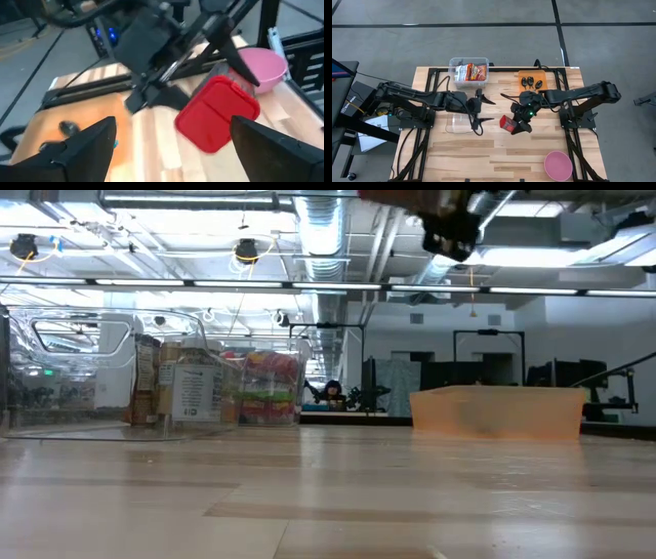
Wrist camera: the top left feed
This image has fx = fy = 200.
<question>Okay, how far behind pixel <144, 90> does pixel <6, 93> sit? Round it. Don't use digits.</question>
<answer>two hundred thirty-one centimetres</answer>
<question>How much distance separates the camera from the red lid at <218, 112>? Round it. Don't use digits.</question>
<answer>seventeen centimetres</answer>
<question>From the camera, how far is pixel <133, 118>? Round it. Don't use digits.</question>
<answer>fifty-five centimetres</answer>
